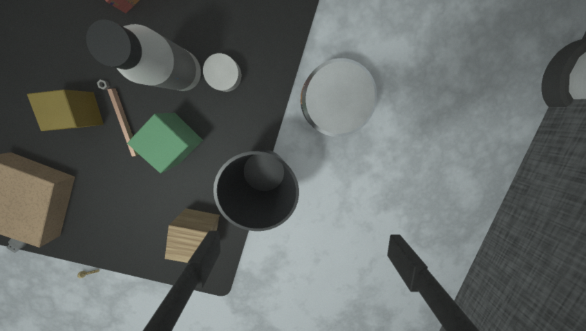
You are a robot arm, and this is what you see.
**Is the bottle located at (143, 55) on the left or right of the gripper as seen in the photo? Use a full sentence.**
In this image, the bottle located at (143, 55) sits on the gripper's left.

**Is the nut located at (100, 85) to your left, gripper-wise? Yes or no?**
yes

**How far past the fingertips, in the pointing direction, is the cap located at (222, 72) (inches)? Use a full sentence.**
Ignoring sideways offset, the cap located at (222, 72) is ahead of the fingertips along the gripper's axis by 5.5in.

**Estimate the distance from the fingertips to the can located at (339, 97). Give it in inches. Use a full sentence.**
The can located at (339, 97) is located 6.6in from the end effector's fingertips.

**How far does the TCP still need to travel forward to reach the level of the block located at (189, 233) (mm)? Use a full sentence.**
Along where the gripper points, the separation between its tips and the block located at (189, 233) is 112mm.

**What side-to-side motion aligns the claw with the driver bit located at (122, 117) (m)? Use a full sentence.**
Taken left-right from the claw, the driver bit located at (122, 117) is located 0.212m to the left.

